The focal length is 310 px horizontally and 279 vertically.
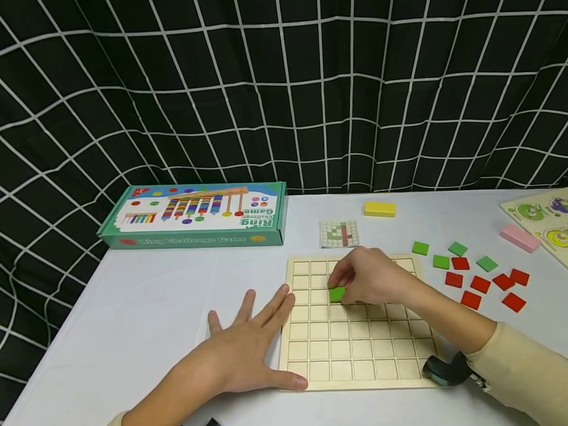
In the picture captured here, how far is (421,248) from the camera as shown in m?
0.516

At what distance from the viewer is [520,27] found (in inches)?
15.54

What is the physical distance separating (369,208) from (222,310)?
33.1cm

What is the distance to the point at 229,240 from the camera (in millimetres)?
566

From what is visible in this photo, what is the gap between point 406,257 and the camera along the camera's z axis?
0.508 meters

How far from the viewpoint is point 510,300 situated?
430 mm

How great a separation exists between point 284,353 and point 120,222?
38.5 centimetres

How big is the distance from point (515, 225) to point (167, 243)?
63.0 cm

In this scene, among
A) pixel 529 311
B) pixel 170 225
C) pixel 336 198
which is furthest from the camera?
pixel 336 198

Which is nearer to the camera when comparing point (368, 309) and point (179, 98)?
point (368, 309)

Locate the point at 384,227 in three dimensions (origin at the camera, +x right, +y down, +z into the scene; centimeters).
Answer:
(18.8, 3.0, 56.5)

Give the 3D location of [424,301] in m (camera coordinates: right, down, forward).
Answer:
(0.160, 0.113, 0.335)

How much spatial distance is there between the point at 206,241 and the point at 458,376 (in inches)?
17.36

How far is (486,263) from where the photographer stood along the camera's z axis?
1.568 feet

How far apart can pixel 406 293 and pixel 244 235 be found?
0.992 feet

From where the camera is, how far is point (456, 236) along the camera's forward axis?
52.6cm

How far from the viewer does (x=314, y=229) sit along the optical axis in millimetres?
586

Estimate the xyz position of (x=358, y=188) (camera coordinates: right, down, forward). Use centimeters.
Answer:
(16.3, -6.0, 67.0)

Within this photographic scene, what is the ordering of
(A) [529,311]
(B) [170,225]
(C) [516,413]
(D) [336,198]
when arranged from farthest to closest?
(D) [336,198] → (B) [170,225] → (A) [529,311] → (C) [516,413]

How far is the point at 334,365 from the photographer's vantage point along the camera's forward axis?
40.4 cm

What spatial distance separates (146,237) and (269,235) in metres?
0.214

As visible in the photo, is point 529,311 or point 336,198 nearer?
point 529,311

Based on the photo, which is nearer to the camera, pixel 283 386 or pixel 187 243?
pixel 283 386
